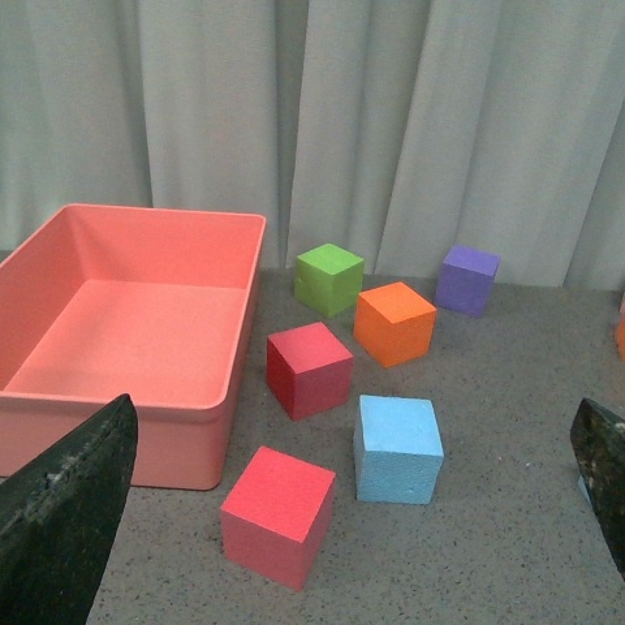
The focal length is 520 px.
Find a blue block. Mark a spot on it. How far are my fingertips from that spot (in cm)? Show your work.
Where the fingertips would meet: at (348, 429), depth ≈ 10.2 cm
Blue block: at (397, 443), depth ≈ 38.8 cm
Forward = object depth − fingertip depth = 38.8 − 10.2 = 28.6 cm
Right of the fingertips ≈ 6.2 cm
Down from the fingertips ≈ 7.1 cm
Straight-line distance = √(forward² + right² + down²) = √(28.6² + 6.2² + 7.1²) = 30.1 cm
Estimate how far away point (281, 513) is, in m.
0.33
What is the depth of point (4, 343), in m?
0.49
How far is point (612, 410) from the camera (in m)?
0.52
